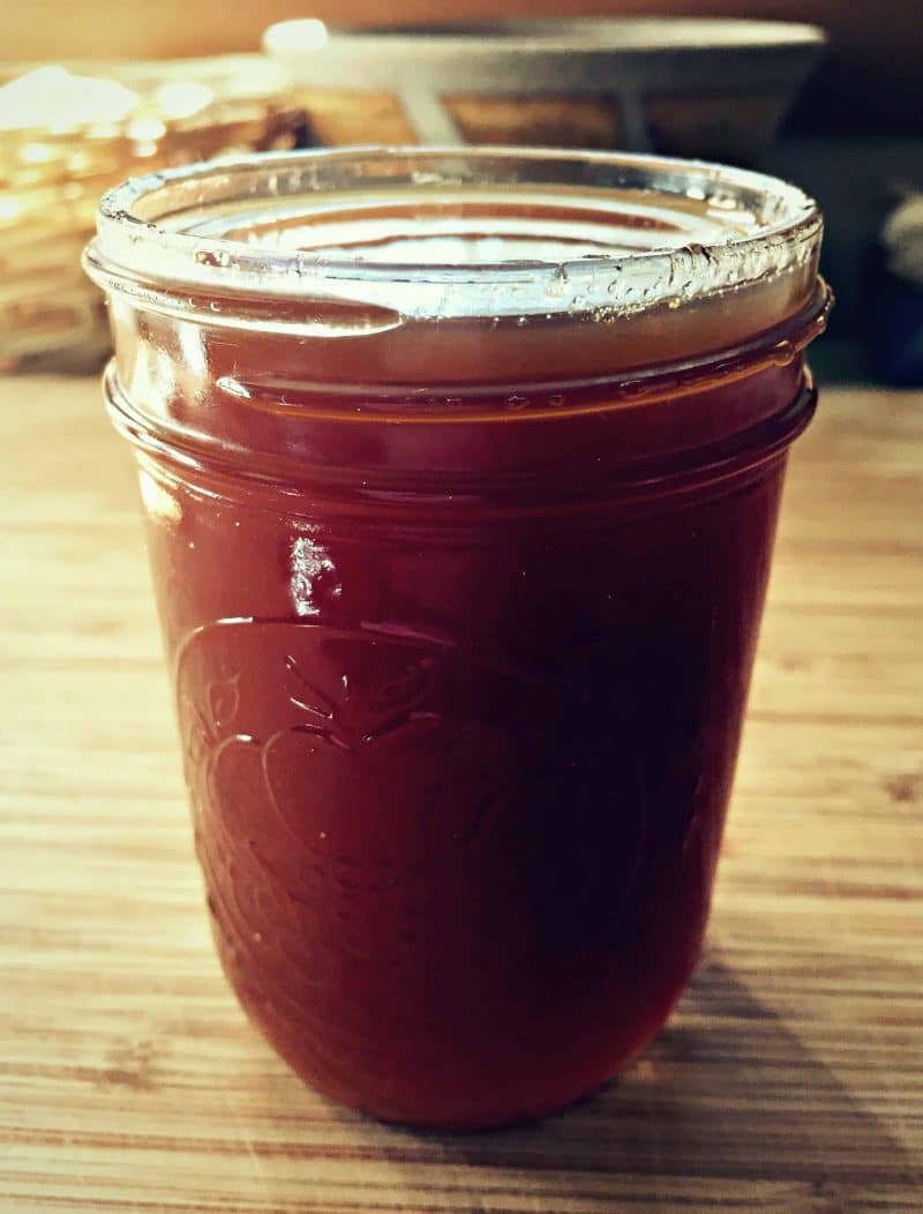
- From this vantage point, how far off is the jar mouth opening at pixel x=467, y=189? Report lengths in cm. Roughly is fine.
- Looks like 21 centimeters.
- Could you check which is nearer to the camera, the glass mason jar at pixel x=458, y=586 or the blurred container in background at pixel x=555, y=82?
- Pretty sure it's the glass mason jar.
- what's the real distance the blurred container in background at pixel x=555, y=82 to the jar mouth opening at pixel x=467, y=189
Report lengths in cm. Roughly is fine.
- Approximately 13 centimeters.
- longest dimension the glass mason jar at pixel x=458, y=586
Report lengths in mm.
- My estimate is 93 millimeters.
